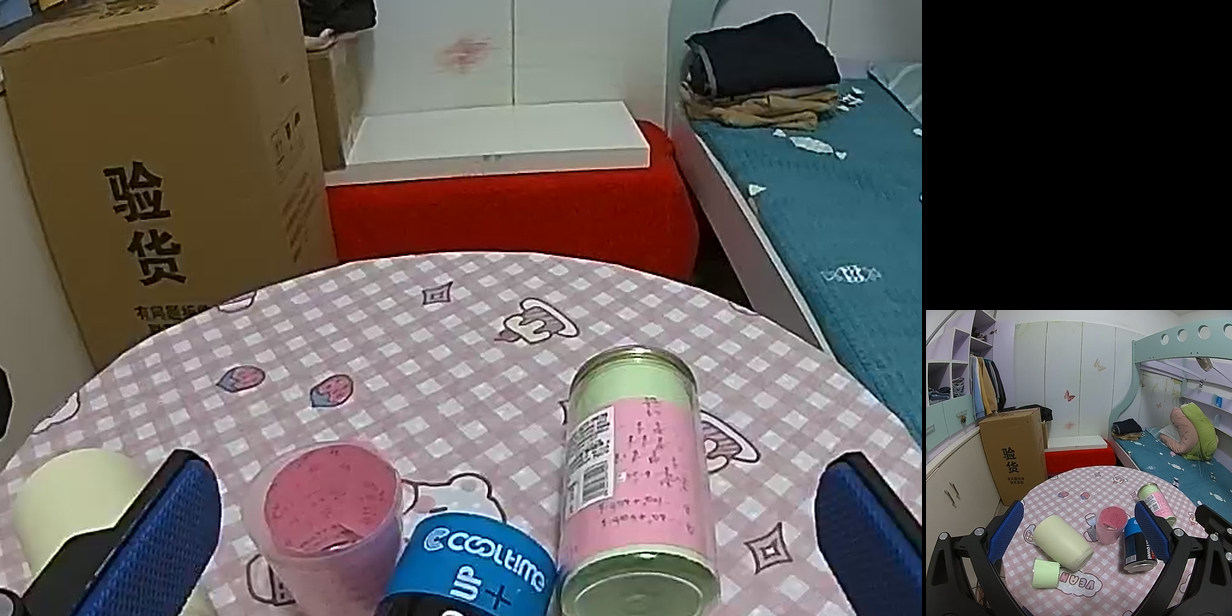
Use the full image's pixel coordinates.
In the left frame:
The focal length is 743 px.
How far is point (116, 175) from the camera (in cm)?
104.9
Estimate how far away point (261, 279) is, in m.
1.16
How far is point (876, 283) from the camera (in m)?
1.01
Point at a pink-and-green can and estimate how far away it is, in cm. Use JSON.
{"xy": [636, 505], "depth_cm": 28.3}
